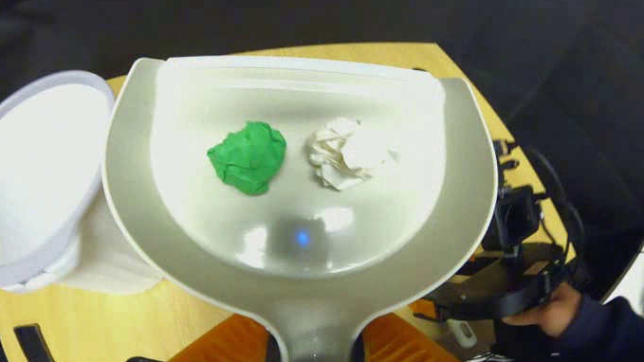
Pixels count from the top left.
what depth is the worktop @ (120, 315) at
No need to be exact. Roughly 35 cm
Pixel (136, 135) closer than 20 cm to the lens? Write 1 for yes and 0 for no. 1
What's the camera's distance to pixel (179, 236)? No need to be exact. Roughly 12 cm
